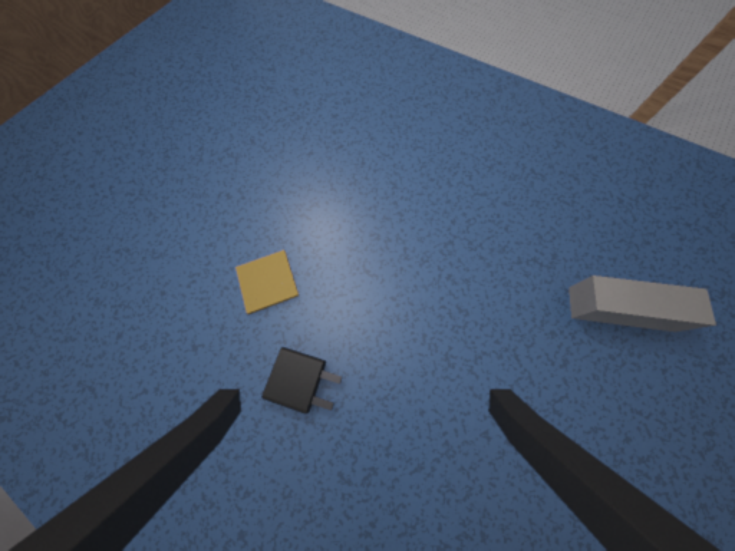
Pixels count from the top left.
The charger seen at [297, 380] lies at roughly 249 millimetres from the camera.
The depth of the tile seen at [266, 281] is 291 millimetres.
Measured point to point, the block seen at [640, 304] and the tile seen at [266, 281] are 333 millimetres apart.
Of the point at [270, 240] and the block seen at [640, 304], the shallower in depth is the block seen at [640, 304].
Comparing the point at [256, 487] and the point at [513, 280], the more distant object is the point at [513, 280].
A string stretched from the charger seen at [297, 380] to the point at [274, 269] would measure 113 millimetres.
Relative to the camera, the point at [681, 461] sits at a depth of 232 millimetres.
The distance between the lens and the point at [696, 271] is 285 millimetres.
